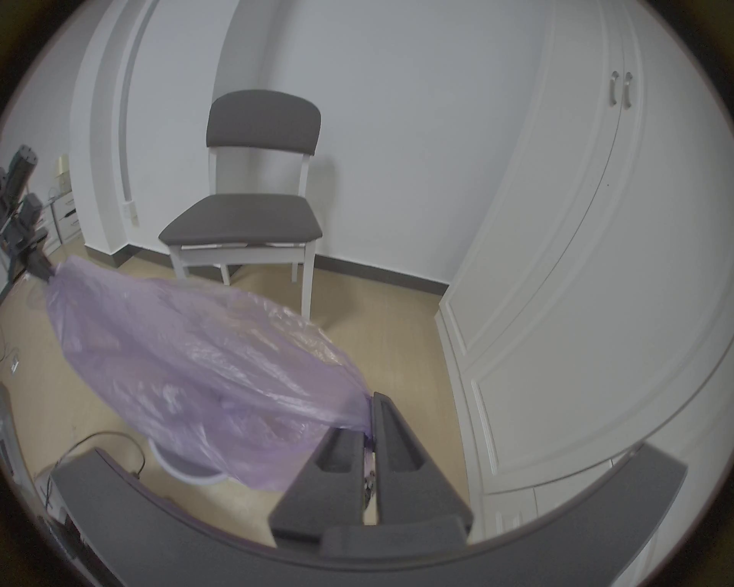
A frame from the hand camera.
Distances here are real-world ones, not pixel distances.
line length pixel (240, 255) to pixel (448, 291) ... 0.829 m.
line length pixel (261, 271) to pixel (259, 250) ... 0.612 m.
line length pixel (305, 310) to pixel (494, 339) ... 0.592 m.
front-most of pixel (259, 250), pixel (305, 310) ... Pixel (259, 250).
